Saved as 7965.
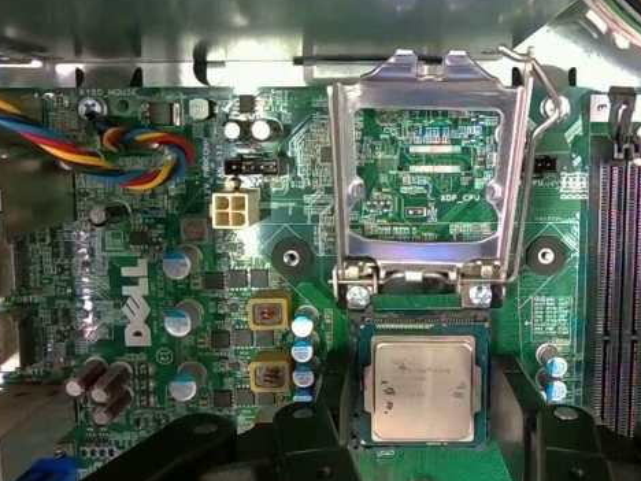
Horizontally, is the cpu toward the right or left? right
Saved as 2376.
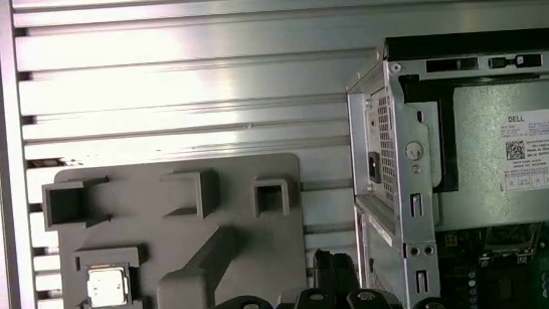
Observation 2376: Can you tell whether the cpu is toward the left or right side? left
